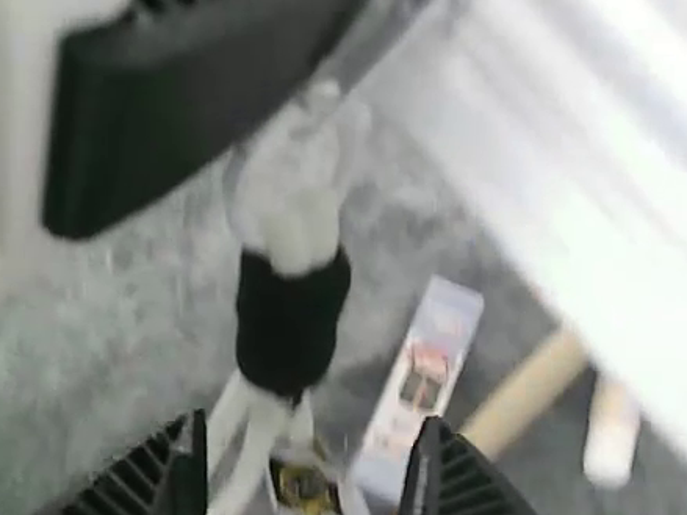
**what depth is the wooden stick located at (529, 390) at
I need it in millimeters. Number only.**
190

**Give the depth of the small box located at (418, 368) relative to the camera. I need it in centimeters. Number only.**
18.4

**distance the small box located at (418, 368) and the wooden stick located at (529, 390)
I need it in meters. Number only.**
0.032

